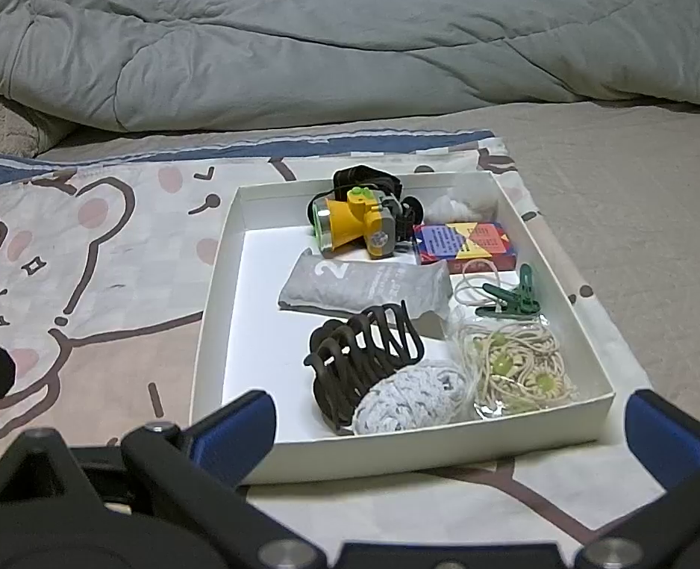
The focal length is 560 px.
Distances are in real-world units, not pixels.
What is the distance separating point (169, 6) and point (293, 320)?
27.02 inches

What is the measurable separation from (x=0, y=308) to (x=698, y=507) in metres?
0.61

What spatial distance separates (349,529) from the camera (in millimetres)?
318

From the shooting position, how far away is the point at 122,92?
77.0 cm

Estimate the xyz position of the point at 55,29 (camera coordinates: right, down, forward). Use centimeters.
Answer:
(-50.2, -39.6, 74.6)

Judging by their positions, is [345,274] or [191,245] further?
[191,245]

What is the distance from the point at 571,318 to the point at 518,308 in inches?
2.56

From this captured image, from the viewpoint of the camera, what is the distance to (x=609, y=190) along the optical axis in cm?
62.9

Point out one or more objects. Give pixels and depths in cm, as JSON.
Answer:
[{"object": "rumpled grey duvet", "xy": [384, 23], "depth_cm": 79.0}, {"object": "colourful small box", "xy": [461, 243], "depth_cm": 51.1}, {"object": "shallow white tray", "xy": [219, 306], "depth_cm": 45.1}, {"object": "green clip", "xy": [513, 296], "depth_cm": 45.0}, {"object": "yellow headlamp", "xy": [358, 221], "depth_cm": 52.6}, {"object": "grey pouch", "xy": [362, 288], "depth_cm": 46.7}]

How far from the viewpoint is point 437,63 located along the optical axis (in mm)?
795

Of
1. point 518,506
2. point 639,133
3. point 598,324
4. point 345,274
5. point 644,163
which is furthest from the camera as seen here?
point 639,133

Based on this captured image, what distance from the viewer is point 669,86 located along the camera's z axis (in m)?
0.79

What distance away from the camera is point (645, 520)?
0.187ft

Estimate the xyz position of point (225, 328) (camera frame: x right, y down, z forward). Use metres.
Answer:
(-0.104, 0.036, 0.450)

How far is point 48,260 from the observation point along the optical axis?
0.56 metres

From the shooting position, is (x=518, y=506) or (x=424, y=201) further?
(x=424, y=201)

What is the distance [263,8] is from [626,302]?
2.329ft

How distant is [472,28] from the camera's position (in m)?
0.78
